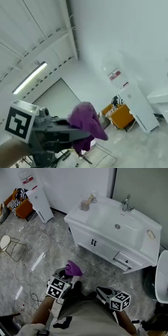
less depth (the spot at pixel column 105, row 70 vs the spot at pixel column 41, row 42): The spot at pixel column 105, row 70
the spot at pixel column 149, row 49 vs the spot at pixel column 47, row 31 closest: The spot at pixel column 149, row 49
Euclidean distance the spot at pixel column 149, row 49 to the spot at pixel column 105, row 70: 2.7 ft
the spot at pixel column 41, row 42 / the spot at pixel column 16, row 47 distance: 2.1 ft
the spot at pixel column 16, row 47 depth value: 8.5 ft
